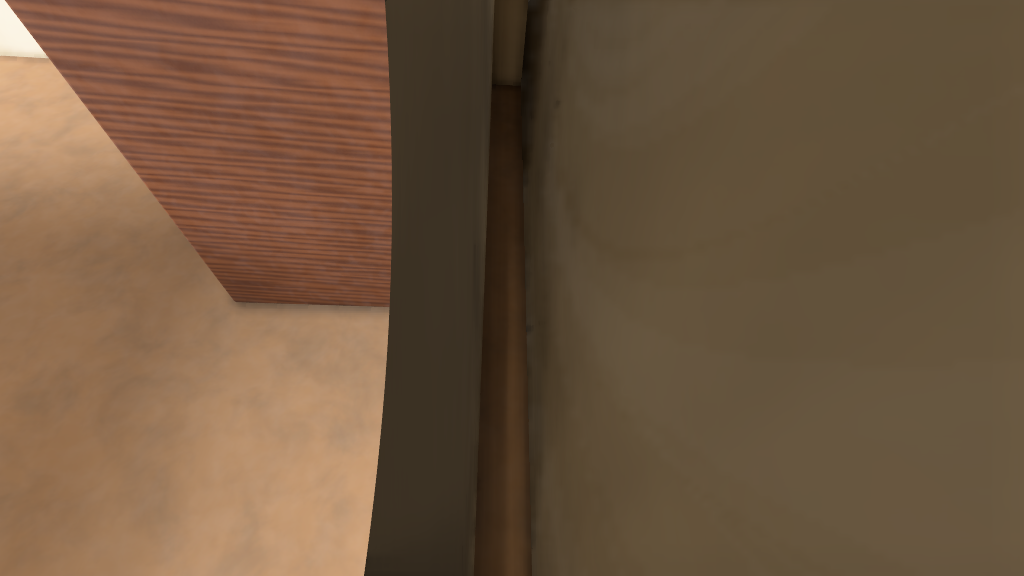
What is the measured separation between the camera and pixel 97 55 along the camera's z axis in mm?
722

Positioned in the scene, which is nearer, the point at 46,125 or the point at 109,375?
the point at 109,375

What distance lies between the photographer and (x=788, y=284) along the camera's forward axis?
18.3 cm

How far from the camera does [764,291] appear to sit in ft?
0.65

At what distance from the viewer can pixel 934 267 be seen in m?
0.12

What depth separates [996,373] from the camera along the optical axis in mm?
108

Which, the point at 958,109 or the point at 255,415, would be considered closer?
the point at 958,109

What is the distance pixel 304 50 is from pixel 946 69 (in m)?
0.79

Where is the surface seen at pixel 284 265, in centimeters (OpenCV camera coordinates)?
(-55.3, -5.5, 115.5)

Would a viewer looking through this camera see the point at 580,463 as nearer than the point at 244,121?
Yes

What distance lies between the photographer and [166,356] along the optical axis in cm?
119.6

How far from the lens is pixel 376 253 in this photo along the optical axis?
1.12 meters

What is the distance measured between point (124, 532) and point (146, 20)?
0.97 meters

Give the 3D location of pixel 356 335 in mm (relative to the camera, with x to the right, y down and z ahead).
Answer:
(-414, 126, 1264)

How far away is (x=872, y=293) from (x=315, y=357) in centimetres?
125.3

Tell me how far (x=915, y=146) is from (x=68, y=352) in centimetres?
162.3

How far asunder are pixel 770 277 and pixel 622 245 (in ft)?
0.71

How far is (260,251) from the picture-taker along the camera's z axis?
3.644ft

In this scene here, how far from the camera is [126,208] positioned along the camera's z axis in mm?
1459

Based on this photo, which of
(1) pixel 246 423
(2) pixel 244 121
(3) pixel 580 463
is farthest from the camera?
(1) pixel 246 423

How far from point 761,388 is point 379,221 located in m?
0.94

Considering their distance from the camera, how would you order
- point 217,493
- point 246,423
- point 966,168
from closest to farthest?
point 966,168, point 217,493, point 246,423

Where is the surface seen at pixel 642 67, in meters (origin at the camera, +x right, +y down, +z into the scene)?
(0.102, -0.172, 0.370)
